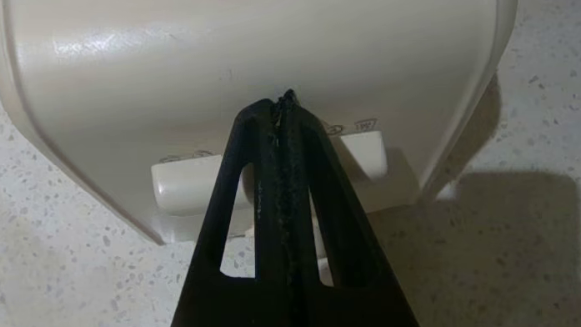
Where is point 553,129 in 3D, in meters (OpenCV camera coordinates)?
(0.130, -0.017, 0.283)

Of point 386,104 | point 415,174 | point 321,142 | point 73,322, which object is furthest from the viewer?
point 73,322

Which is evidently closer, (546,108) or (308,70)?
(308,70)

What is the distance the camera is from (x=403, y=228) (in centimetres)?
27.0

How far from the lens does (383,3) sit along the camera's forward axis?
116mm

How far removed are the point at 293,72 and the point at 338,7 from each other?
0.017 meters

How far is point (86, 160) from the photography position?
134 mm

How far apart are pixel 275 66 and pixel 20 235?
8.62 inches

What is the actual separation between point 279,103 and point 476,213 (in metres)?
0.179

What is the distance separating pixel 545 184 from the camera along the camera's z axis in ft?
0.905

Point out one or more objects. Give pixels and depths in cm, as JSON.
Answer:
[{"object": "lever", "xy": [188, 182], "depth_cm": 13.2}]

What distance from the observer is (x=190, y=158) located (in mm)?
136

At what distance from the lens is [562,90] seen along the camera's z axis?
289 mm

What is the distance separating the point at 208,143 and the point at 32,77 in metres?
0.045

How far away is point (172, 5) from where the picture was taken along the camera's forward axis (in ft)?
0.372

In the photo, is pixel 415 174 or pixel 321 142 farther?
pixel 415 174

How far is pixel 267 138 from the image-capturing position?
0.112 metres

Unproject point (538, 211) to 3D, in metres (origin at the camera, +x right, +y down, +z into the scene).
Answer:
(0.117, 0.023, 0.272)
